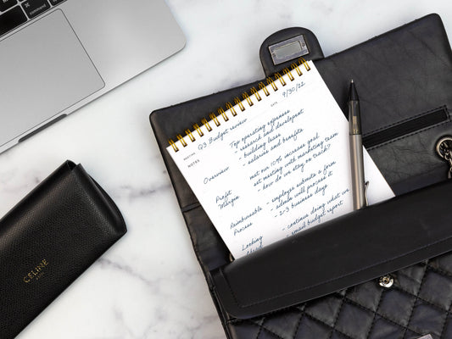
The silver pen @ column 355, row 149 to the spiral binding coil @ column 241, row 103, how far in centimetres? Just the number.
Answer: 10.6
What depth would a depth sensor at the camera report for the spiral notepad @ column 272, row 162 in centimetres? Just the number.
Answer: 65.3
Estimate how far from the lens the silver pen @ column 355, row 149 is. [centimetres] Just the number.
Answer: 63.8
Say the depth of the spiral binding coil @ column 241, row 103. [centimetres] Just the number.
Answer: 65.8
